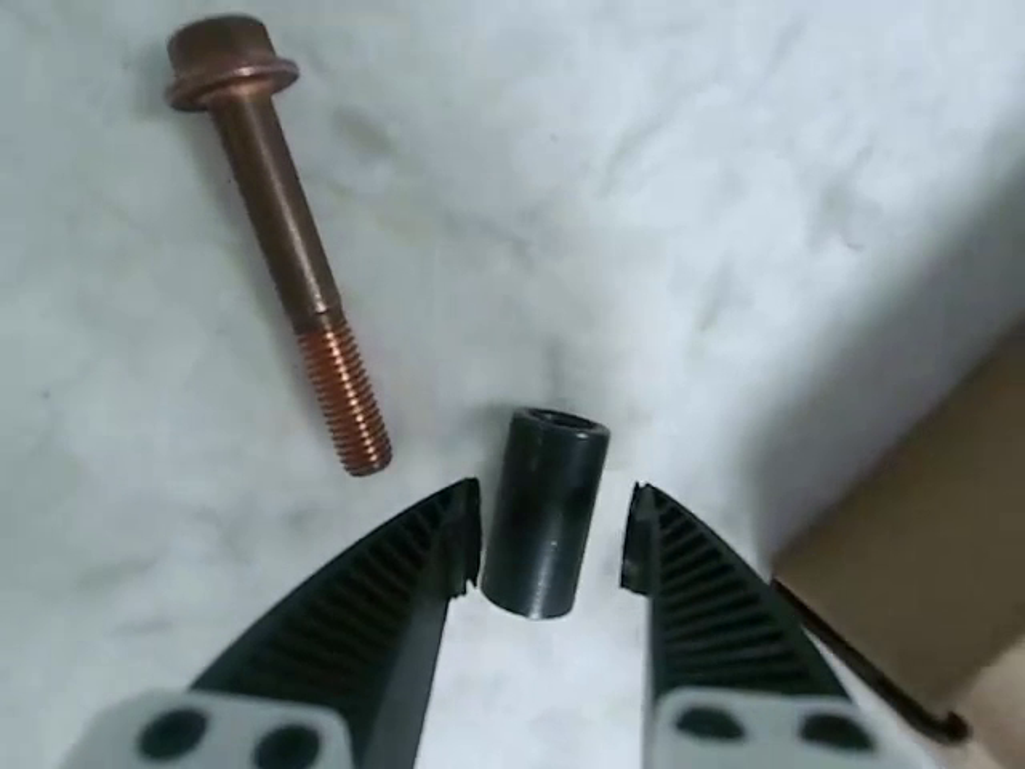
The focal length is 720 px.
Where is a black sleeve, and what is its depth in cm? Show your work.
Position in the image: (545, 479)
Opposite edges: (495, 504), (589, 525)
Span in pixels = √((589 - 495)² + (525 - 504)²) = 96 px
Actual span ≈ 1.6 cm
Distance = focal length · actual span / span in pixels = 720 · 1.6 / 96 = 12.0 cm
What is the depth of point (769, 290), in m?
0.129
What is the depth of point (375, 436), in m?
0.121
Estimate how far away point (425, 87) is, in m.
0.117
